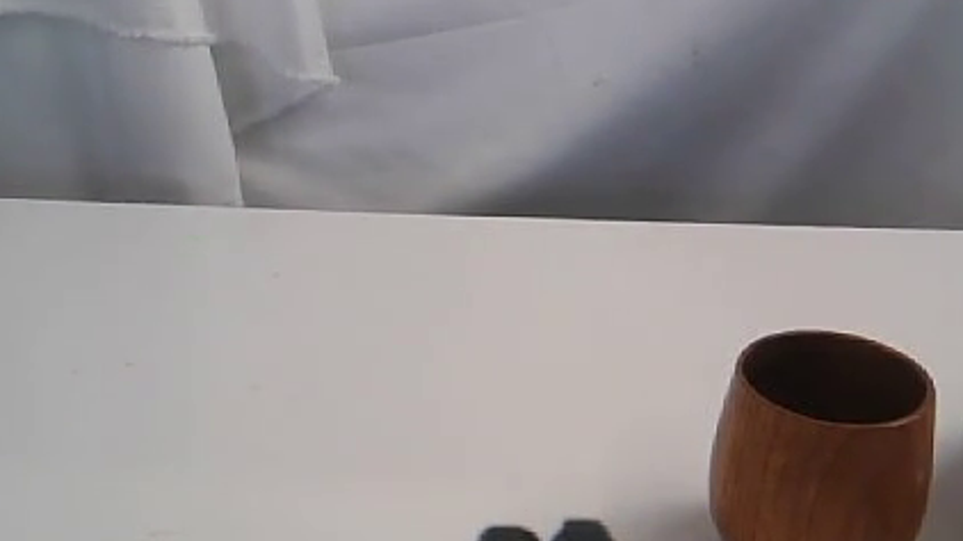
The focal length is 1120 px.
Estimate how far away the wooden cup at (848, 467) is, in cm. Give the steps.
Physical size ≈ 7.2 cm
Edges: (713, 448), (929, 479)
Apparent size = √((929 − 713)² + (479 − 448)²) = 218 px
Depth = focal length × physical size ÷ apparent size = 1120 × 7.2 ÷ 218 = 37.0 cm
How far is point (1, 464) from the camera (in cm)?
46.8
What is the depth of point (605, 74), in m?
0.869
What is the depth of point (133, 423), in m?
0.496
